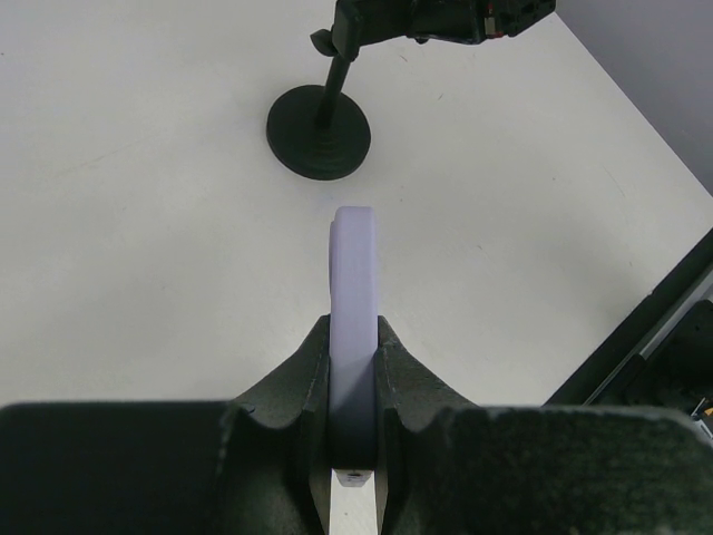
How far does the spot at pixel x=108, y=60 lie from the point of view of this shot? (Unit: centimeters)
43.8 centimeters
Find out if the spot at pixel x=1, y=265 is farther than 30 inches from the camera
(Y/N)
N
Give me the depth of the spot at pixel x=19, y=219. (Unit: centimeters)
37.0 centimeters
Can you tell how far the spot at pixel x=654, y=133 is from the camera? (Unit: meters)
0.619 meters
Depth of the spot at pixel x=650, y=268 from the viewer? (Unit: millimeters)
543 millimeters
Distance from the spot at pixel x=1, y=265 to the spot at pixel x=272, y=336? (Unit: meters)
0.228 meters
